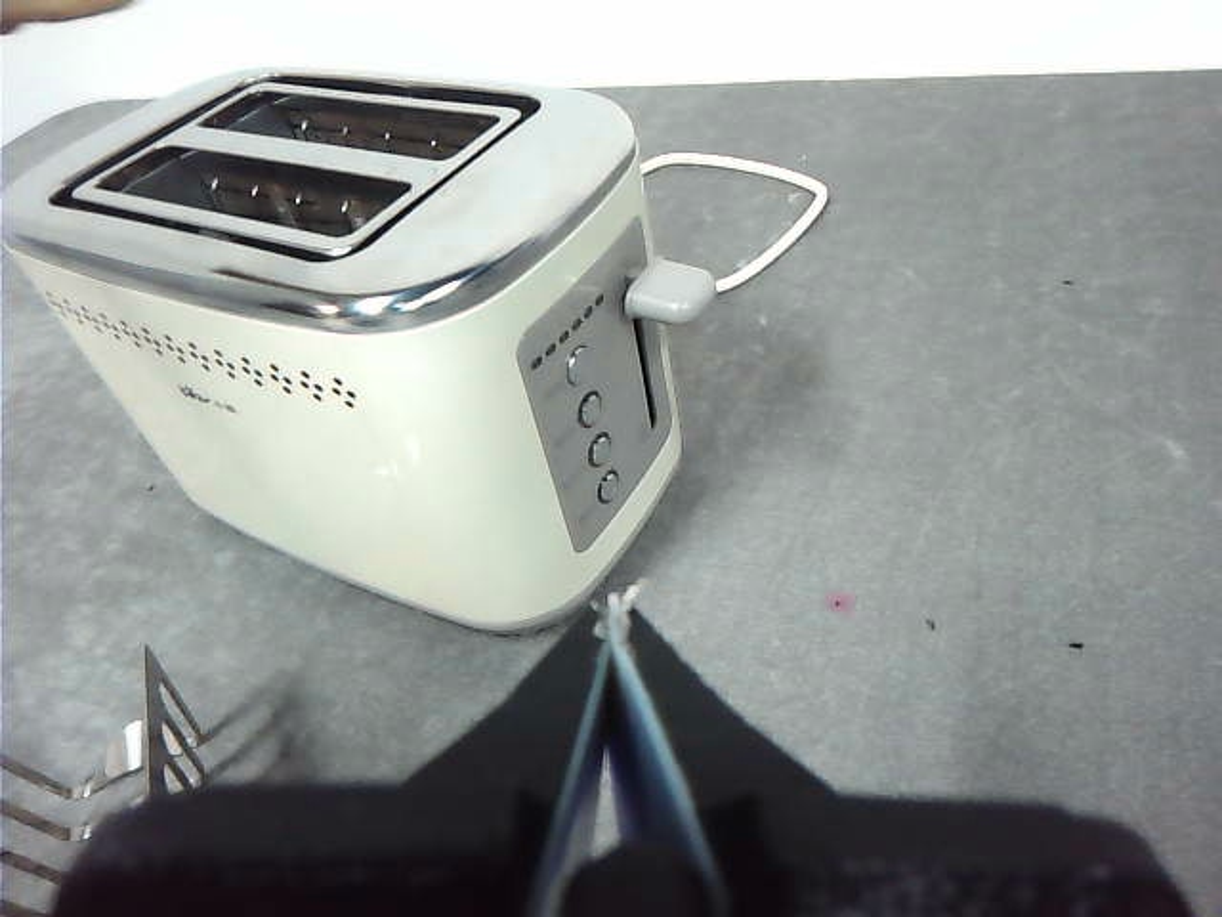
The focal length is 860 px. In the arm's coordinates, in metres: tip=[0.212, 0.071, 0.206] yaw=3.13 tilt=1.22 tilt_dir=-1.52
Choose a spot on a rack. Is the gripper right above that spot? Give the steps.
Rack: pixel (117, 763)
Going straight down, the gripper lands: below the picture
Gap right in the picture ~ -0.234 m
Gap up in the picture ~ 0.095 m
Picture right, in the arm's axes = (cos(yaw), sin(yaw)) = (cos(3.13), sin(3.13)) = (-1.000, 0.012)
Picture up, in the arm's axes = (-sin(yaw), cos(yaw)) = (-0.012, -1.000)
Move = gap right * picture right + gap up * picture up = -0.234 * (-1.000, 0.012) + 0.095 * (-0.012, -1.000) = (0.233, -0.098) m
New position = tip + move = (0.212, 0.071) + (0.233, -0.098) = (0.445, -0.027) m
Length of the move = sqrt(0.233**2 + (-0.098)**2) = 0.253 m
Lined up (within 0.02 m)? 0.253 >= 0.02, so no
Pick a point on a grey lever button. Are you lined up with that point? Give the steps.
Grey lever button: pixel (669, 291)
Going straight down, the gripper lands: below the picture
Gap right in the picture ~ 0.008 m
Gap up in the picture ~ 0.189 m
Picture right, in the arm's axes = (cos(yaw), sin(yaw)) = (cos(3.13), sin(3.13)) = (-1.000, 0.012)
Picture up, in the arm's axes = (-sin(yaw), cos(yaw)) = (-0.012, -1.000)
Move = gap right * picture right + gap up * picture up = 0.008 * (-1.000, 0.012) + 0.189 * (-0.012, -1.000) = (-0.010, -0.189) m
New position = tip + move = (0.212, 0.071) + (-0.010, -0.189) = (0.202, -0.118) m
Length of the move = sqrt((-0.010)**2 + (-0.189)**2) = 0.189 m
Lined up (within 0.02 m)? 0.189 >= 0.02, so no
